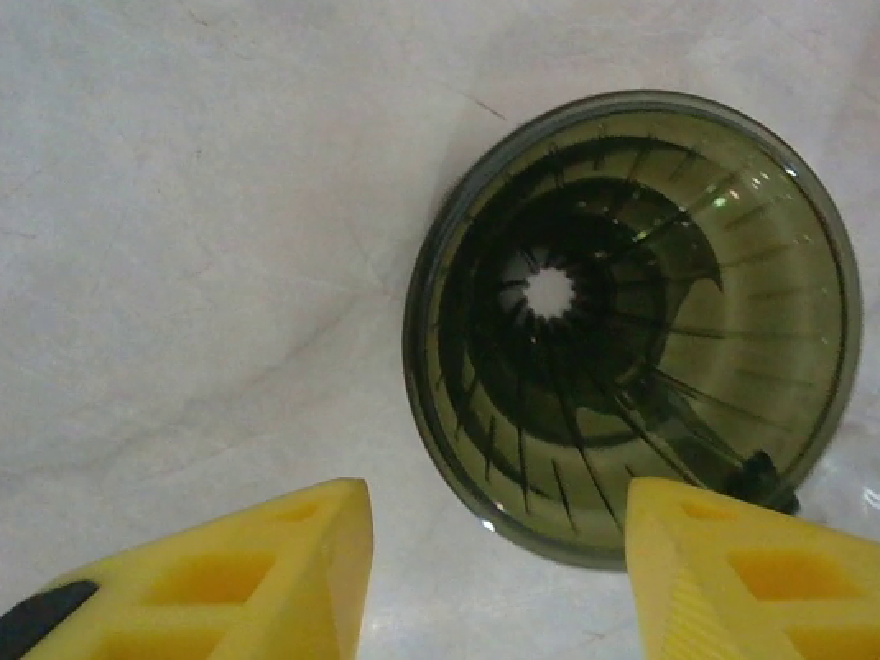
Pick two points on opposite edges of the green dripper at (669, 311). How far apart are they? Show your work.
Actual span ≈ 10.5 cm
Opposite edges: (408, 396), (853, 252)
Apparent span = √((853 - 408)² + (396 - 252)²) = 468 px
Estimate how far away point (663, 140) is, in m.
0.144
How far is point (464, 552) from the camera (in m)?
0.223
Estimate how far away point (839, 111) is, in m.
0.235
